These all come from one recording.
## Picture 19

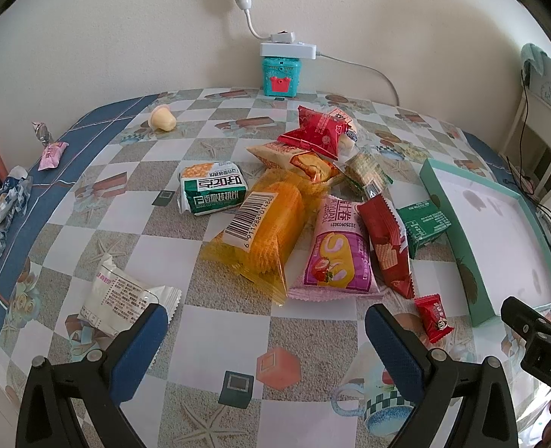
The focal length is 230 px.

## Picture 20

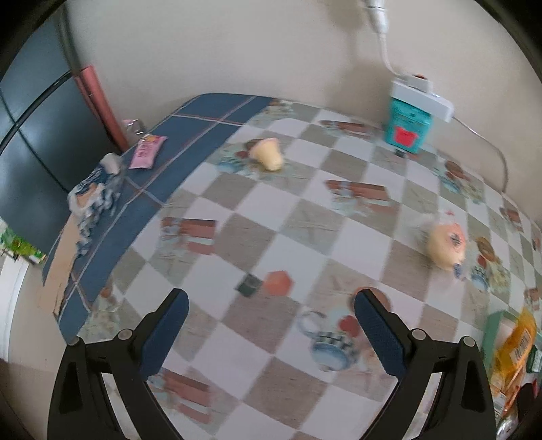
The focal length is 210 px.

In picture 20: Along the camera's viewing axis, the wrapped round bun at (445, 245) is 0.173 meters out.
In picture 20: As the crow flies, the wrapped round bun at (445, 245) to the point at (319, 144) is 0.255 meters.
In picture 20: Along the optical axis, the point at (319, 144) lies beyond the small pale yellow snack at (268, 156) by 0.044 meters.
